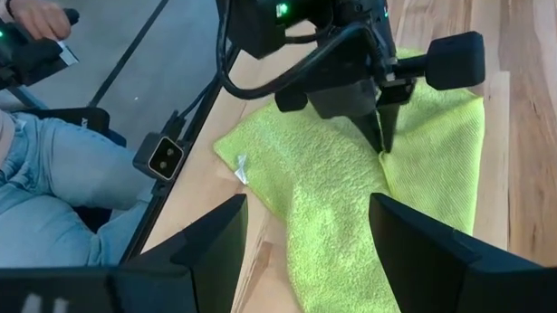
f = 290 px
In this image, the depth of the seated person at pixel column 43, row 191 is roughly 67 cm.
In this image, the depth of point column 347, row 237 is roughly 29 cm.
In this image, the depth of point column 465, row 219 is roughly 27 cm.
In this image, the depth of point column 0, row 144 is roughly 60 cm.
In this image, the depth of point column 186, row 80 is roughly 158 cm.
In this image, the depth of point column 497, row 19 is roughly 37 cm.
